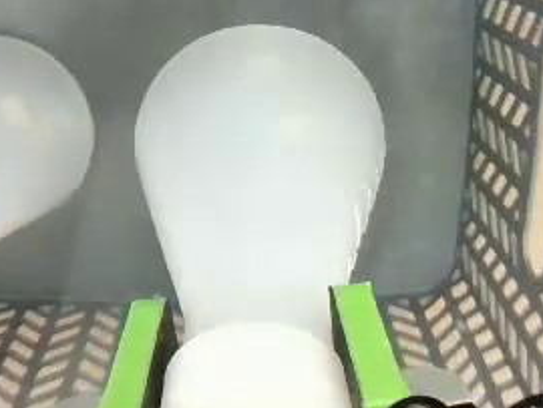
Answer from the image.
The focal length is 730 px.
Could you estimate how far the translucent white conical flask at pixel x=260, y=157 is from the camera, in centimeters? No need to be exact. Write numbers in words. nineteen centimetres
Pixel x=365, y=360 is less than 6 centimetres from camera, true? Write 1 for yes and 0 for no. 0
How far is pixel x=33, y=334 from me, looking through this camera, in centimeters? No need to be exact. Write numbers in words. thirty-three centimetres
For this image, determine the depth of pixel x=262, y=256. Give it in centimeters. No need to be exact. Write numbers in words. sixteen centimetres
